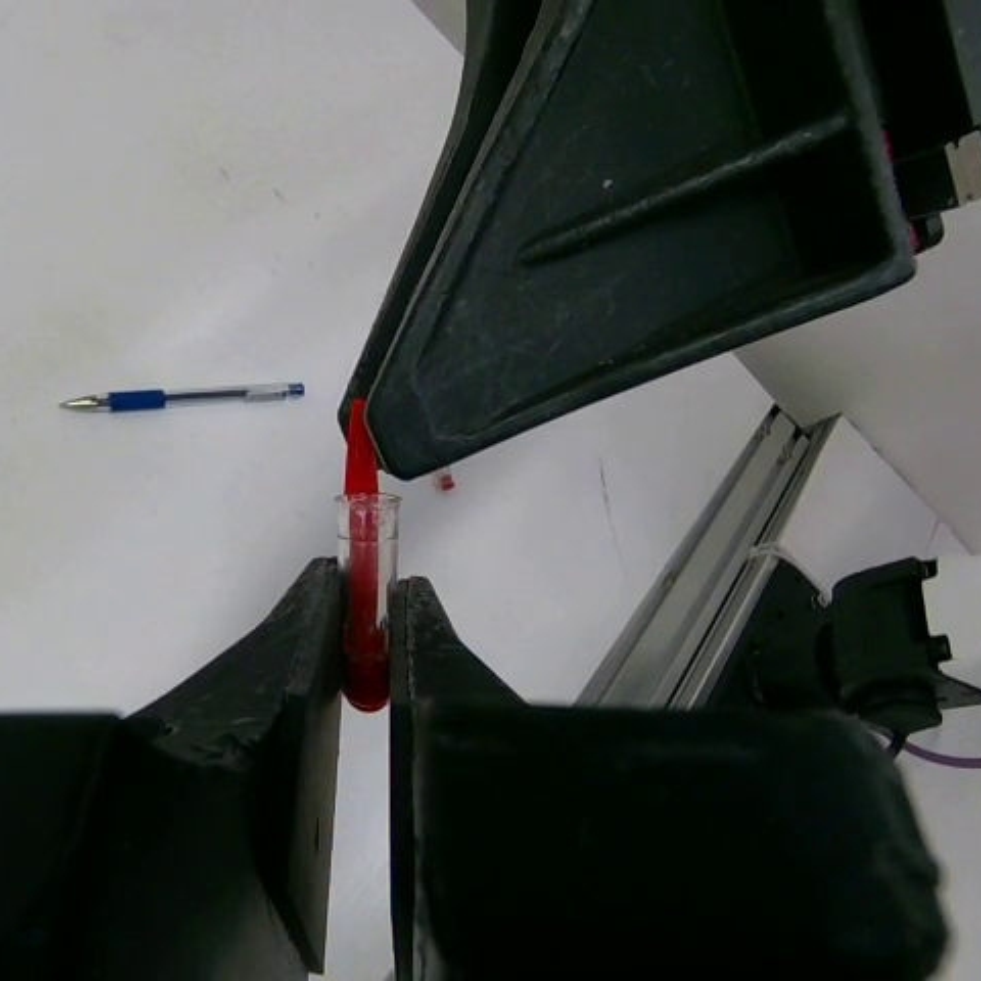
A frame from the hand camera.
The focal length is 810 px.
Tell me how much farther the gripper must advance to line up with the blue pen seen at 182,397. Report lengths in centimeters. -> about 24.5 cm
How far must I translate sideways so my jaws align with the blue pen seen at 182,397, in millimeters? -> 119 mm to the left
